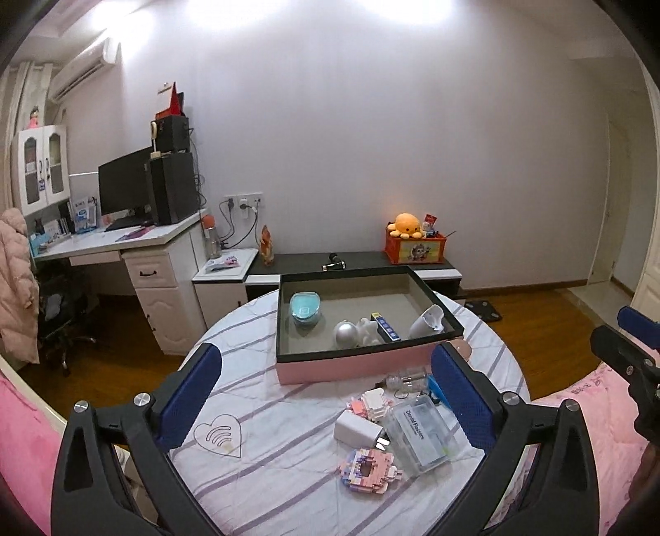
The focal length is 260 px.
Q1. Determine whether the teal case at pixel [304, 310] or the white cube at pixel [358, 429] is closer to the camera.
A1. The white cube.

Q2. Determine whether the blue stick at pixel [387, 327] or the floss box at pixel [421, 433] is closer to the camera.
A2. The floss box.

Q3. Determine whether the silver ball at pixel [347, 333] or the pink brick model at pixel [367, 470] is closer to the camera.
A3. The pink brick model.

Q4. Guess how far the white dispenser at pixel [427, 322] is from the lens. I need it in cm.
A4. Roughly 40.0 cm.

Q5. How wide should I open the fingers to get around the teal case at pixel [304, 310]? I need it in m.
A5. Roughly 0.053 m.

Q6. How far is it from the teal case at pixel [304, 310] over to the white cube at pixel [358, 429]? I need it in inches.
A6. Roughly 9.5 in.

